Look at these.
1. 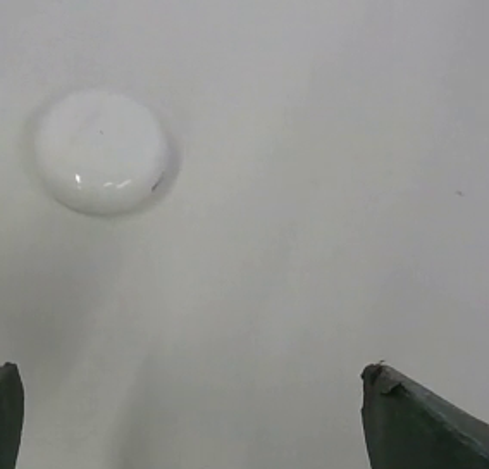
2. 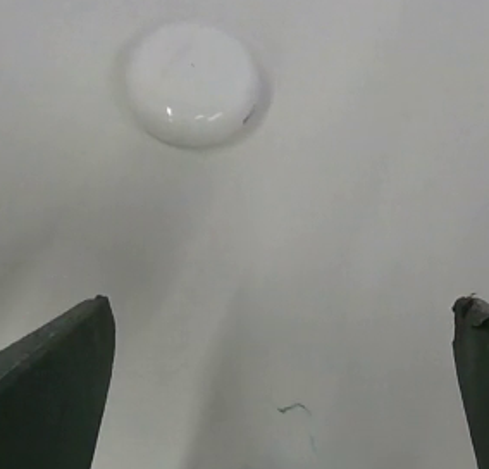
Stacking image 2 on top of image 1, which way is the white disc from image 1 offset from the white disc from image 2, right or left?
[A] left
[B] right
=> [A]
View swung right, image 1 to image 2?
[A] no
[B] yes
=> [A]
